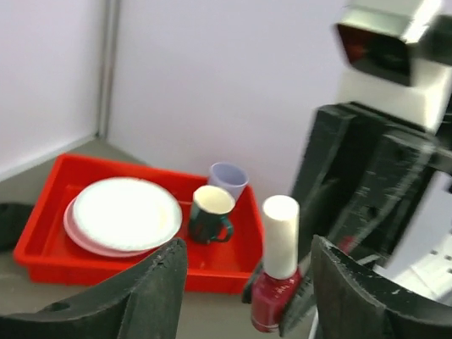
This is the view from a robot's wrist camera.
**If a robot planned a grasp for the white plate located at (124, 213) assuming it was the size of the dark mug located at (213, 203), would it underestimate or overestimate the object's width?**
underestimate

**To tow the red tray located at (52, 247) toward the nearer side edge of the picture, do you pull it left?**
yes

